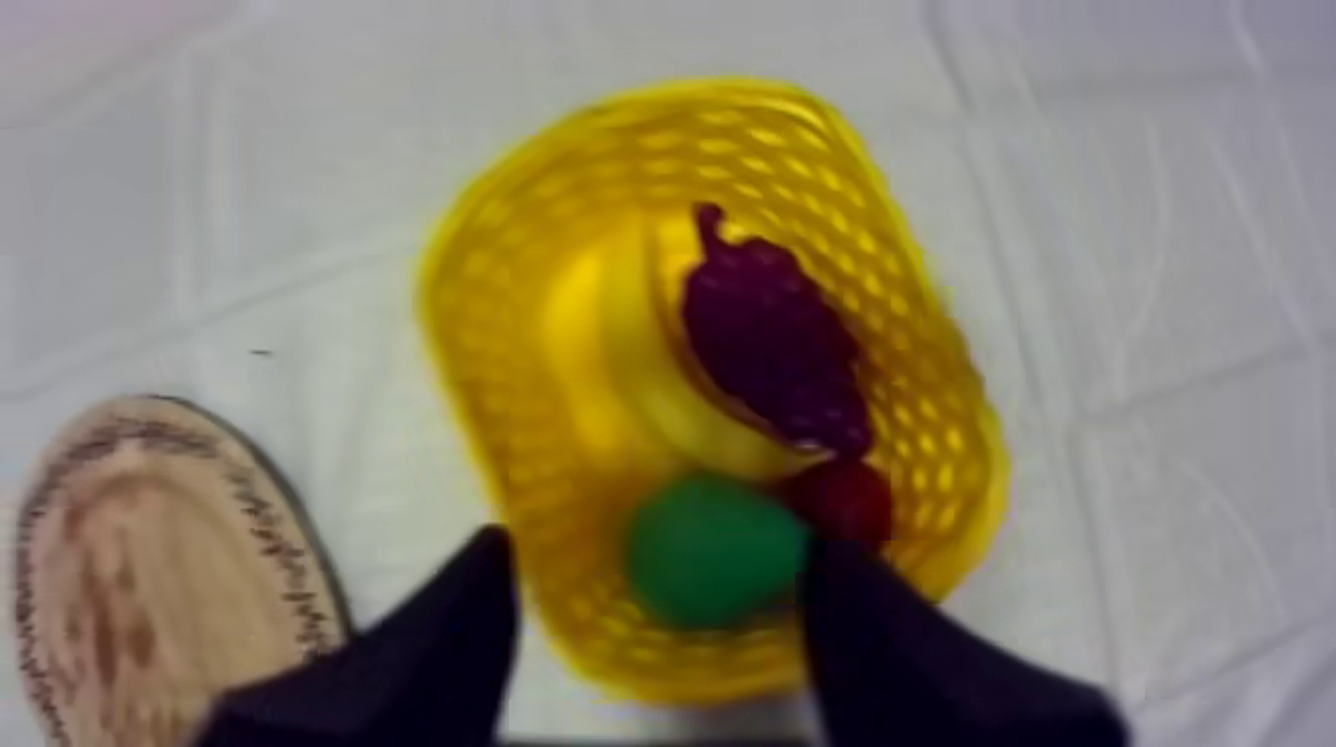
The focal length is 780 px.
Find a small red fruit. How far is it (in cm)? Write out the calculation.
Pixel: (837, 493)
Opposite edges: (782, 483), (892, 512)
Size in pixels = sqrt((892 - 782)**2 + (512 - 483)**2) = 114 px
True size ~ 5.0 cm
Distance from the camera = focal length * true size / size in pixels = 780 * 5.0 / 114 = 34.2 cm
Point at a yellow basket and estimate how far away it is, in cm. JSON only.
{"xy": [734, 144], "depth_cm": 30.1}
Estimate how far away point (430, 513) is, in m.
0.37
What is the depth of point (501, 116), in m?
0.39
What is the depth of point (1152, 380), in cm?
35.9
